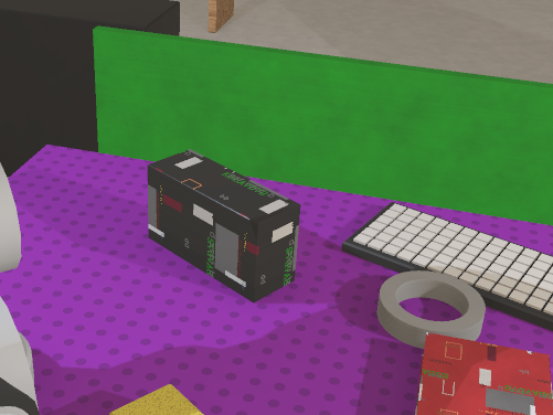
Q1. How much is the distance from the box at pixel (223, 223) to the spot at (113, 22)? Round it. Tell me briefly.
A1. About 148 cm apart.

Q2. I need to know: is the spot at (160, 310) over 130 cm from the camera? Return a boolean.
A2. False

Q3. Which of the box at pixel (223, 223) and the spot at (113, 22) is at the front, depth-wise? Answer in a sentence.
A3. The box at pixel (223, 223) is closer to the camera.

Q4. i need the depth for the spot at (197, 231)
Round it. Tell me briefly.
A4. Somewhere near 95 cm.

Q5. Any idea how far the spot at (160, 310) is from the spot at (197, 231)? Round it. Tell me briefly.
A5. Estimated: 10 cm.

